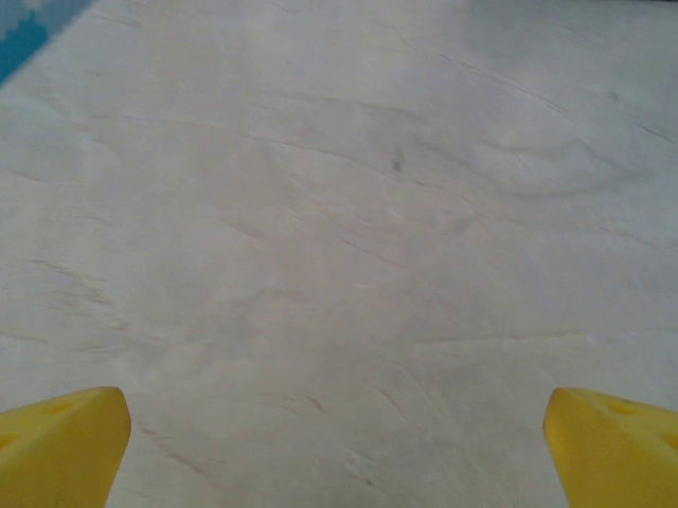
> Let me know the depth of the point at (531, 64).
0.215 meters
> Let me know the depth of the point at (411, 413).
0.131 meters
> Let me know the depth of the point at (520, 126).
0.193 meters
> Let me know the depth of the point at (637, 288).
0.149 meters
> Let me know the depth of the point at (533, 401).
0.131 meters
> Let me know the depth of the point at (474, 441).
0.126 meters
